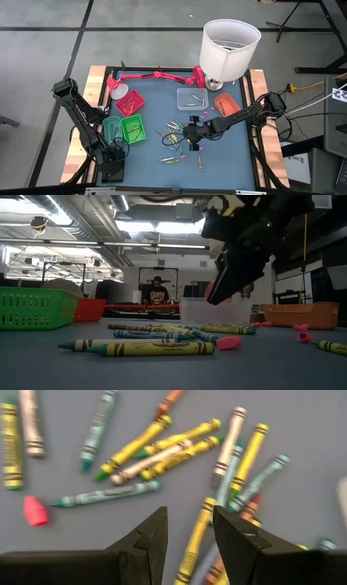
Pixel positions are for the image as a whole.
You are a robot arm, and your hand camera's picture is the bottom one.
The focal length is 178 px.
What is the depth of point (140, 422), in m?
0.172
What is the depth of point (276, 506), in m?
0.166
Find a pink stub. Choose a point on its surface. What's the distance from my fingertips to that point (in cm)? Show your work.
Where the fingertips would meet: pixel (190, 516), depth ~ 10.9 cm
Pink stub: pixel (35, 510), depth ~ 13.6 cm
Forward = object depth - fingertip depth = 13.6 - 10.9 = 2.7 cm
Right of the fingertips ~ -11.7 cm
Down from the fingertips ~ 0.0 cm
Straight-line distance = sqrt(forward**2 + right**2 + down**2) = sqrt(2.7**2 + (-11.7)**2 + 0.0**2) = 12.0 cm
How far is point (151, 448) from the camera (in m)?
0.160
